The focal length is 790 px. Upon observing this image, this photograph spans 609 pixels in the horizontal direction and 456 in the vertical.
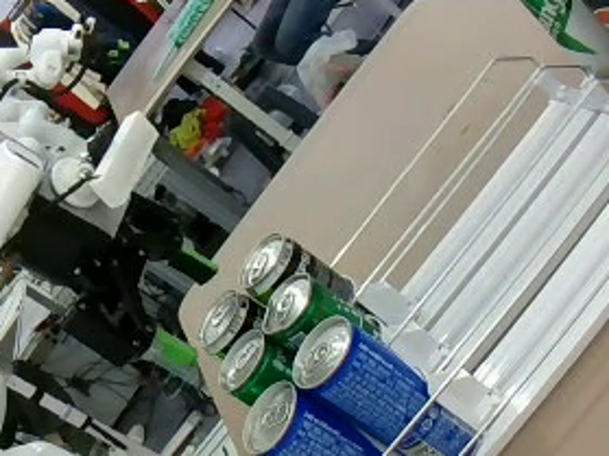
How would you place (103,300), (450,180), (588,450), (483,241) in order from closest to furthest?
(588,450) → (103,300) → (483,241) → (450,180)

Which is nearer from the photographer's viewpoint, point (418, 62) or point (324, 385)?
point (324, 385)

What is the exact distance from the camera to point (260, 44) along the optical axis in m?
3.305

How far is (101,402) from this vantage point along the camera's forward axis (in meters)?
3.321

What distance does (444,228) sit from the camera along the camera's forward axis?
72.9 centimetres

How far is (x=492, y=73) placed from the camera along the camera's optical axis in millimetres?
831

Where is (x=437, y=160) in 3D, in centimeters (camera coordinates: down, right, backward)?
(-7.2, 13.8, -81.5)

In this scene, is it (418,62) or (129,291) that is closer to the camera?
(129,291)

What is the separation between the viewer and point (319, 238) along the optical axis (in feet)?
3.020

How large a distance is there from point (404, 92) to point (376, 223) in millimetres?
218

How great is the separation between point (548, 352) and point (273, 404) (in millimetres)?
193

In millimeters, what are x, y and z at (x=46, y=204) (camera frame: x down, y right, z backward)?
(-20, -179, -537)

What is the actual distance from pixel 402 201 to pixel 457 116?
0.113 metres

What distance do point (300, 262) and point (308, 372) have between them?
0.458ft

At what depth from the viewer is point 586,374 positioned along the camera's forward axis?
1.627 ft

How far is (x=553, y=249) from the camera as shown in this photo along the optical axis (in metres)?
0.581

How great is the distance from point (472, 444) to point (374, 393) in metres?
0.089

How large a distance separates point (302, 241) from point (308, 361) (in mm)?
466

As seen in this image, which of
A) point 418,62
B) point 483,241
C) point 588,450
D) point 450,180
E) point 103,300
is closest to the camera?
point 588,450

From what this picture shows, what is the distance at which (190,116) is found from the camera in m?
3.981

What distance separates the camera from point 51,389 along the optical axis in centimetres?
304.6

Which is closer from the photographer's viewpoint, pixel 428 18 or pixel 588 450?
pixel 588 450

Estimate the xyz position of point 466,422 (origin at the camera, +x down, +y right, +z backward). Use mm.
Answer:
(125, 108, -503)
